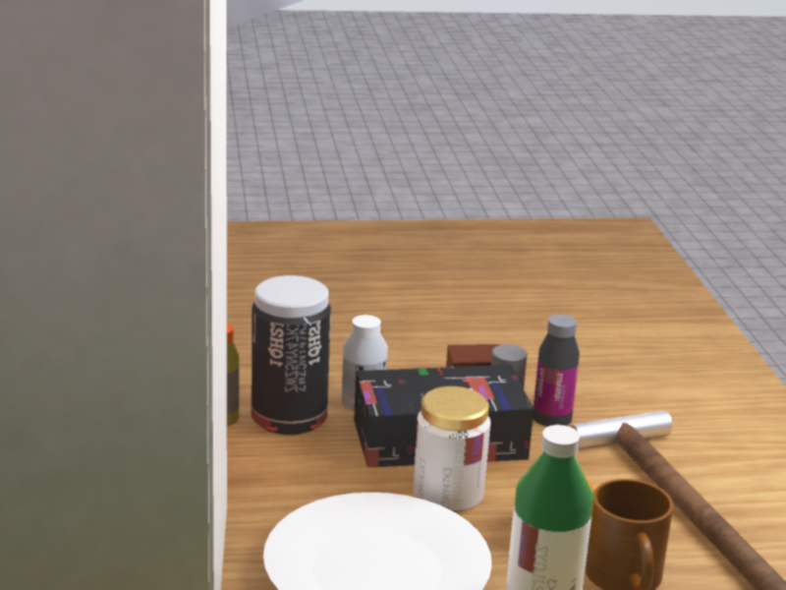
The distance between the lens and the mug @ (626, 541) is 1.3 meters.
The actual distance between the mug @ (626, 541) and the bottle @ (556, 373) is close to 0.3 meters.
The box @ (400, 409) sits 1.4 meters from the camera.
